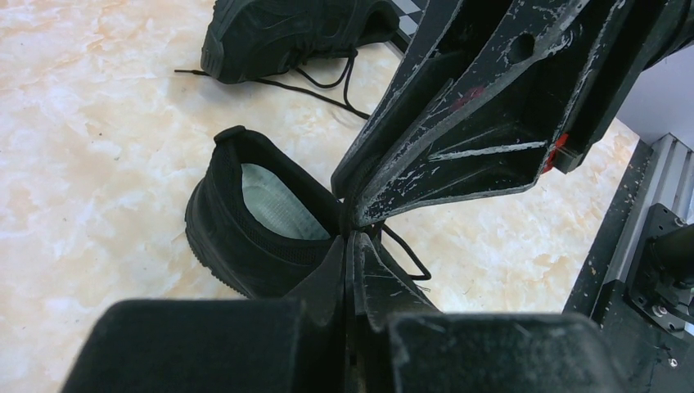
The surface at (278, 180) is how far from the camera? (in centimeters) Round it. 26cm.
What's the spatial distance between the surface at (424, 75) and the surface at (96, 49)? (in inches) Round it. Best guess: 15in.
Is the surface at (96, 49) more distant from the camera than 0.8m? no
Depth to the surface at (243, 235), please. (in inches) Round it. Estimated at 9in.
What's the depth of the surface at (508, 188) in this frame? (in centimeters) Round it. 15cm from the camera.
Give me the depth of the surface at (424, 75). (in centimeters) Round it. Looks like 13cm.
